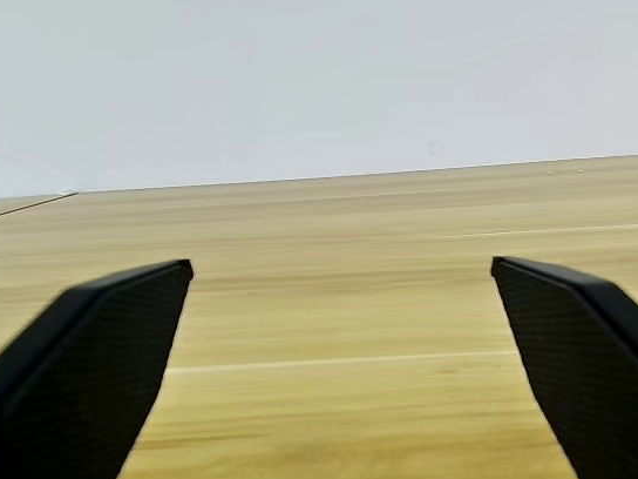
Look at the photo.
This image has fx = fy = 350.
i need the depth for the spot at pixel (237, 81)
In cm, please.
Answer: Estimated at 56.4 centimetres.
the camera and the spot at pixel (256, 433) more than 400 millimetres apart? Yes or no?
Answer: No.
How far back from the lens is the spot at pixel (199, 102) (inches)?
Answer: The spot at pixel (199, 102) sits about 22.6 inches away.
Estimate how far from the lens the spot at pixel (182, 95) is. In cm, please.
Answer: About 57.0 centimetres from the camera.
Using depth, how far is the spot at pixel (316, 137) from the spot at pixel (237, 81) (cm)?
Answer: I get 14.9 centimetres.
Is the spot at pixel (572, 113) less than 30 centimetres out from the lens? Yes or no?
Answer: No.
